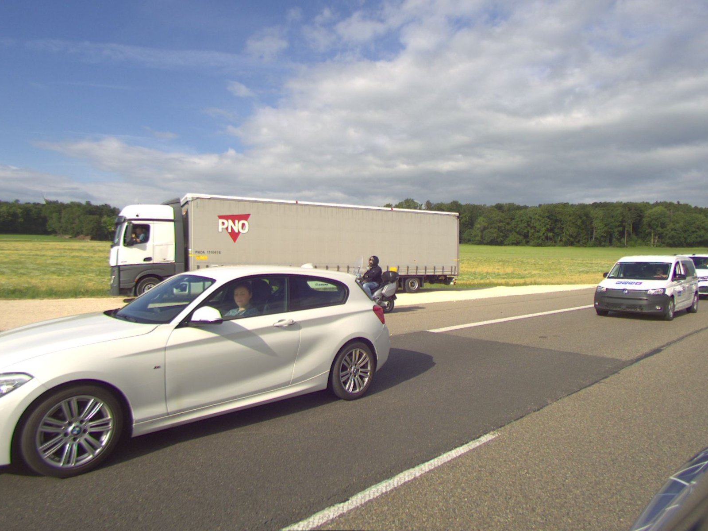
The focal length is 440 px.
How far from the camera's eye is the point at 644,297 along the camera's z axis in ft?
40.5

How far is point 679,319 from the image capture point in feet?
39.5

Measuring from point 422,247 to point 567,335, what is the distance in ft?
42.7

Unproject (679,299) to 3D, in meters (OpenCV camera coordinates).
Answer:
(8.86, 0.90, 12.52)

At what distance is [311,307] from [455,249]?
19.6 meters

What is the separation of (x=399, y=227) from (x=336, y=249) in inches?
141

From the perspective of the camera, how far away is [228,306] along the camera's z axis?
378cm

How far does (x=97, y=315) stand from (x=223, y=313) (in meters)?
1.15

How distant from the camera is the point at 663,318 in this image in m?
12.4

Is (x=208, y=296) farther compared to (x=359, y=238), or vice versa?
(x=359, y=238)

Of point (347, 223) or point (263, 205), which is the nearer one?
point (263, 205)

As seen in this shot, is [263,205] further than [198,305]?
Yes

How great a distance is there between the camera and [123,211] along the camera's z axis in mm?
15942

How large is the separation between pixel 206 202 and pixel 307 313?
14126mm

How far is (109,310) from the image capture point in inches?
161

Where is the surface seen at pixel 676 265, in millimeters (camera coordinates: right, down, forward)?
(9077, -10, 12902)

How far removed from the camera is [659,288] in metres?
12.3

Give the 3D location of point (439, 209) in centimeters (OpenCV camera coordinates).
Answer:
(432, -273, 2265)

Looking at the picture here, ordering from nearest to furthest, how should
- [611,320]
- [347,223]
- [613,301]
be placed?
[611,320] → [613,301] → [347,223]

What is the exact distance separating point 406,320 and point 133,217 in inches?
434

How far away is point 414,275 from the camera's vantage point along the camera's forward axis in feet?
71.7

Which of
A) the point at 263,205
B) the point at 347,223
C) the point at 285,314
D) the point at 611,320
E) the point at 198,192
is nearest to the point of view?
the point at 285,314

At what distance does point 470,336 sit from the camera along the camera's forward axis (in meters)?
9.03
